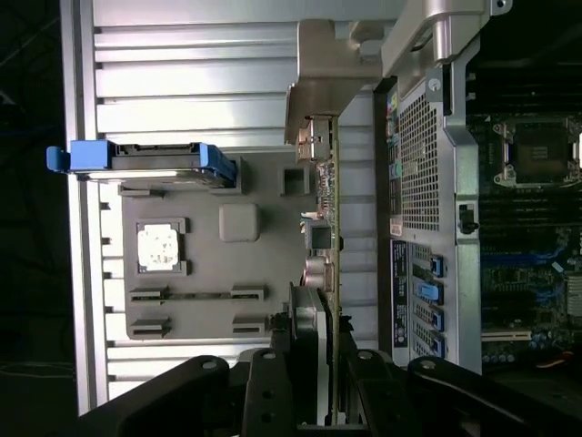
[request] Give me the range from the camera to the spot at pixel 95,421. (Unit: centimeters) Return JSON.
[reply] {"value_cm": 7.5}
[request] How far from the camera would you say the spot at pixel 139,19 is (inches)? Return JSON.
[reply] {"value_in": 16.0}
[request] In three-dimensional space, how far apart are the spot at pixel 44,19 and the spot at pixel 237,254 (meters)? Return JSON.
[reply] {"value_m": 1.419}
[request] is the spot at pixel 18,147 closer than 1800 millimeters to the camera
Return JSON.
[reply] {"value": true}
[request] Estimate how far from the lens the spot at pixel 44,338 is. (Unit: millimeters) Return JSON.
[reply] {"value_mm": 1306}
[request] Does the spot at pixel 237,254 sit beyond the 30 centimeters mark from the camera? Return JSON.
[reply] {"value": true}
